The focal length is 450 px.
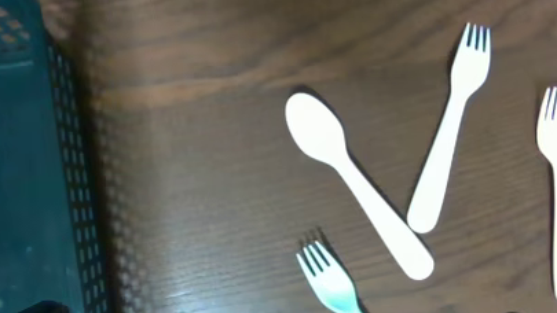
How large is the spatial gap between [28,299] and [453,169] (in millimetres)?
316

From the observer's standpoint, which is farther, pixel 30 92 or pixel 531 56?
pixel 531 56

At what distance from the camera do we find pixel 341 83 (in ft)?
1.08

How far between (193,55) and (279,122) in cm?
7.9

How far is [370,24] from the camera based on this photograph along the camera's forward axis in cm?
33.3

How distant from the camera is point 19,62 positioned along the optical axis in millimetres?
314

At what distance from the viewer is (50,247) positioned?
306mm

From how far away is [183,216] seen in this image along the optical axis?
1.036 feet

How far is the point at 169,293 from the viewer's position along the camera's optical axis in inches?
12.24

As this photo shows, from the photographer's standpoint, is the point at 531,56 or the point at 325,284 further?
the point at 531,56

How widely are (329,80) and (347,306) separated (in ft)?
0.54

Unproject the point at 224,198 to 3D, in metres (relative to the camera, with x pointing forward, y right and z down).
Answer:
(0.318, -0.038, 0.030)

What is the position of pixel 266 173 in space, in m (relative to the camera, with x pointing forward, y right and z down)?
(0.321, -0.009, 0.013)

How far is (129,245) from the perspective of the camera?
312 mm

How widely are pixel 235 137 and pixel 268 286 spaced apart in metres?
0.11

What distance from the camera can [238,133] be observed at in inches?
12.67

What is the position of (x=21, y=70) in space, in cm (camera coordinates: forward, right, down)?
(31.5, -18.1, -6.0)

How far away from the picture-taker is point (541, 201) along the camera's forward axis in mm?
328

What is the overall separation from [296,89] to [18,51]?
0.19 m

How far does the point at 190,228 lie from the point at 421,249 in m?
0.17

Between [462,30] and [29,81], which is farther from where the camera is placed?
[462,30]
